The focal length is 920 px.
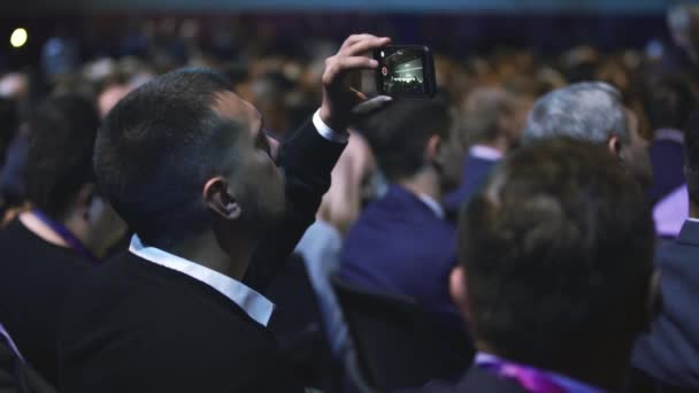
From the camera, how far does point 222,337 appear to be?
1.52 m

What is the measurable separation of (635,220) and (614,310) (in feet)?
0.37

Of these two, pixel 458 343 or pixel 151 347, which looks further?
pixel 458 343

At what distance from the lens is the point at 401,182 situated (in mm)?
3328

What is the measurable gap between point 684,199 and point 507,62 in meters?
7.87

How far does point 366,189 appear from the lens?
180 inches

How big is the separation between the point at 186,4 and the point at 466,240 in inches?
605

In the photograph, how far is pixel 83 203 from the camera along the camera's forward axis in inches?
103

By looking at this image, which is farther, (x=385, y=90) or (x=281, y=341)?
(x=281, y=341)

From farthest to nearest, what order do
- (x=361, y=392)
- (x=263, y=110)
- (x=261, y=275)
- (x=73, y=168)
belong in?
(x=263, y=110) → (x=361, y=392) → (x=73, y=168) → (x=261, y=275)

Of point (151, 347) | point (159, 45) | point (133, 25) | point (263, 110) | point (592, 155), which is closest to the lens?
point (592, 155)

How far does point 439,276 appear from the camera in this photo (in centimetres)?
296

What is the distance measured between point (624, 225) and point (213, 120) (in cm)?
85

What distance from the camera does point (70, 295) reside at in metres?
1.70

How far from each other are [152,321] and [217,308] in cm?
11

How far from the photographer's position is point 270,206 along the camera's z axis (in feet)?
5.78

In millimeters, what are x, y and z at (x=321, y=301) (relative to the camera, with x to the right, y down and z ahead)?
(-109, 407, 3580)

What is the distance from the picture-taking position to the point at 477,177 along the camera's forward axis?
425 centimetres

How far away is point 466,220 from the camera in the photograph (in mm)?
1180

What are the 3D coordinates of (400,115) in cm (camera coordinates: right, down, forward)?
(19, -30, 344)

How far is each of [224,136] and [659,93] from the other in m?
2.82

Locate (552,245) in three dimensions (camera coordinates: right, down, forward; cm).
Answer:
(24, 6, 108)
